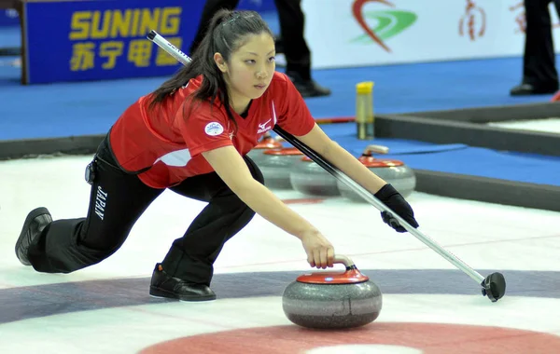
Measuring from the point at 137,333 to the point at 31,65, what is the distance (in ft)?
48.6

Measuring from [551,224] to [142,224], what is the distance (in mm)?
1592

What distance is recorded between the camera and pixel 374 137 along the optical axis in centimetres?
1473

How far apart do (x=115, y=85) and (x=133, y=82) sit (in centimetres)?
46

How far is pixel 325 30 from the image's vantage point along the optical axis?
22250mm

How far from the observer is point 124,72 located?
21734 mm

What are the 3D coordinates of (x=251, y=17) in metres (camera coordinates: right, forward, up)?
(-0.07, 6.50, 0.42)

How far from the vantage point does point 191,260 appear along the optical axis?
7035mm

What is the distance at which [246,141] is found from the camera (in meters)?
6.83

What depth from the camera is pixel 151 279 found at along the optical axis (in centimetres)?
716

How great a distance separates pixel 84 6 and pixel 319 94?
9.71 feet

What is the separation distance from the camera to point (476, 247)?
8422 millimetres

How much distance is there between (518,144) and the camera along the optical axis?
13312 millimetres

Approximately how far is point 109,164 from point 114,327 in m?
1.00

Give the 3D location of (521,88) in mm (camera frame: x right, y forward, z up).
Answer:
(1767, 18109, 646)

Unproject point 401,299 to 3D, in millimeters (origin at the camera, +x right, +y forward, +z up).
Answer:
(339, 6871, -341)

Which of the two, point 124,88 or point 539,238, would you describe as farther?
point 124,88

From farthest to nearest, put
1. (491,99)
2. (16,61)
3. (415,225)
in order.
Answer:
(16,61)
(491,99)
(415,225)

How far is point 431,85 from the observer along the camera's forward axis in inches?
786

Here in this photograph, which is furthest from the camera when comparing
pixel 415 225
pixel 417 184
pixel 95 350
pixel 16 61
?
pixel 16 61

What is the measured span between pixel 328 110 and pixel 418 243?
27.3ft

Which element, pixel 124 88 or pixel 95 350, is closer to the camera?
pixel 95 350

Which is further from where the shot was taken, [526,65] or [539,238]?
[526,65]
